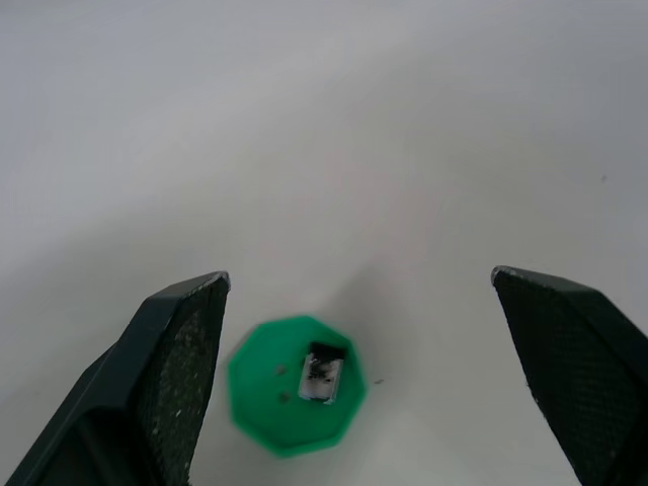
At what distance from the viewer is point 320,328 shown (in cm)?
15.2

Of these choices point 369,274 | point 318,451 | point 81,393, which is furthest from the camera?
point 369,274

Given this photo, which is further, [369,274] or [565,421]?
[369,274]

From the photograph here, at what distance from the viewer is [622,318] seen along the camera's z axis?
6.7cm

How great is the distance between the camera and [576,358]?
69 mm

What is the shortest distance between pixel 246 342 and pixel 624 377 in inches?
4.60

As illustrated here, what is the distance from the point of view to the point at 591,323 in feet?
0.218

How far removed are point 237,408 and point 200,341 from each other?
0.062 metres

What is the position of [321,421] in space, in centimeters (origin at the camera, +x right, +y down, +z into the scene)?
(-0.1, 5.9, 13.0)

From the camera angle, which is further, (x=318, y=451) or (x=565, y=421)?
(x=318, y=451)

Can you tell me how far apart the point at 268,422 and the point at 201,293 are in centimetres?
6.8

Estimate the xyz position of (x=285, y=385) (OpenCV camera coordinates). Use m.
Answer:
(-0.014, 0.049, 0.138)

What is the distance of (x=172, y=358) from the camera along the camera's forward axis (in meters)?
0.066

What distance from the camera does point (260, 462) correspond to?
0.122 metres

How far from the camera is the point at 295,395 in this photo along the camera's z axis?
13.6 centimetres

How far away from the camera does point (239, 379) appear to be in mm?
139

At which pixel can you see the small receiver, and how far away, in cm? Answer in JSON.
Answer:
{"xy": [321, 372], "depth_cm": 13.7}

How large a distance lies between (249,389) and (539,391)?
0.091 meters
